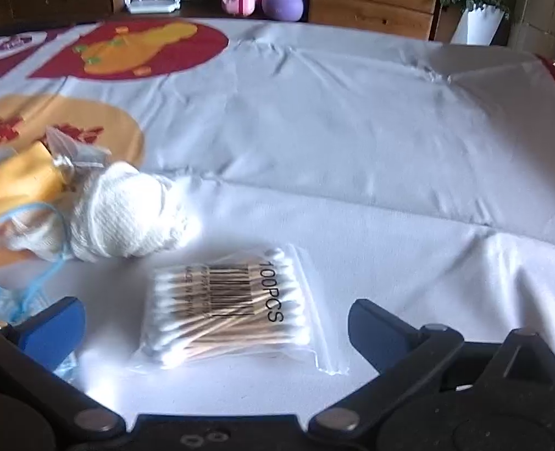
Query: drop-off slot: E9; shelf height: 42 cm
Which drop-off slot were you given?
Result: The drop-off slot is E9.
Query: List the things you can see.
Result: Bagged cotton swabs, white yarn, yellow item, light blue strand, patterned tablecloth, gripper fingers
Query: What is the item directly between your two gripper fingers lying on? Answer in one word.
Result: Tablecloth
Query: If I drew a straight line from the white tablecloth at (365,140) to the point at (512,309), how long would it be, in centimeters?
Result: 18.0
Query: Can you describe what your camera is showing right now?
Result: A clear plastic bag of cotton swabs lies on a pale tablecloth between my gripper's fingers, with a ball of white yarn and some other items off to the left.
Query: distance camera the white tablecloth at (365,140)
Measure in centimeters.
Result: 32.8
